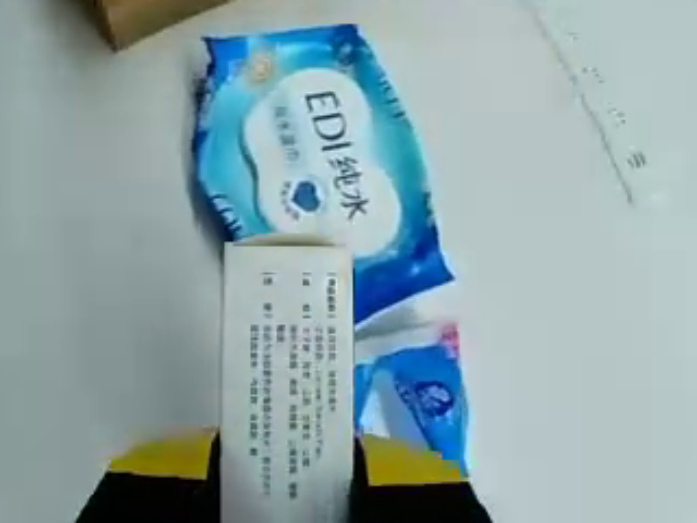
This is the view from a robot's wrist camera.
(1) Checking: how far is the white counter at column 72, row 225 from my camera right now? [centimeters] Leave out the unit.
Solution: 22.7
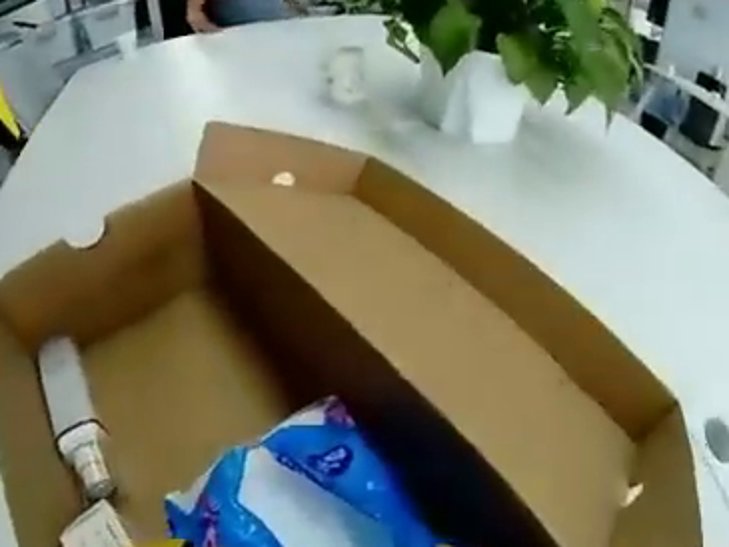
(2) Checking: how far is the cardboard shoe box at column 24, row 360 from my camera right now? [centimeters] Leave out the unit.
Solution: 19.3
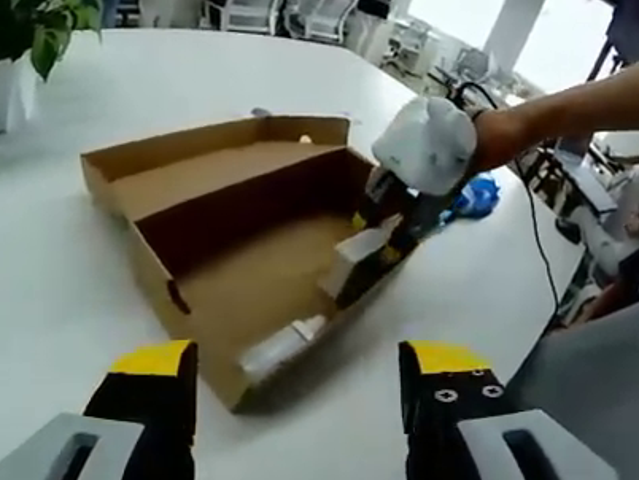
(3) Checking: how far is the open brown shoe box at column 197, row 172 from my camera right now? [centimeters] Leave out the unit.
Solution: 34.9
